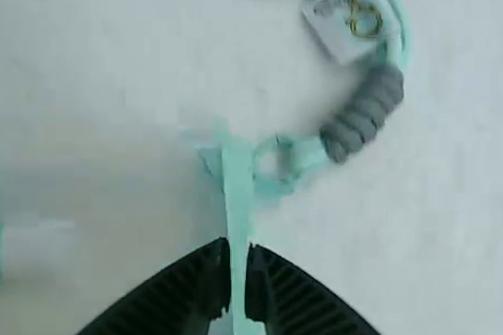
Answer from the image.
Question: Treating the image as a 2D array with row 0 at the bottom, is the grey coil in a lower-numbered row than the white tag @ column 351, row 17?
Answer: Yes

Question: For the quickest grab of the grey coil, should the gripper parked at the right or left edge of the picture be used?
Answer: Right

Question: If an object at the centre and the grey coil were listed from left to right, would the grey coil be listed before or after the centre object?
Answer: After

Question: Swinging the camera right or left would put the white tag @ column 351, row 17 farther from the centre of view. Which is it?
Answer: Left

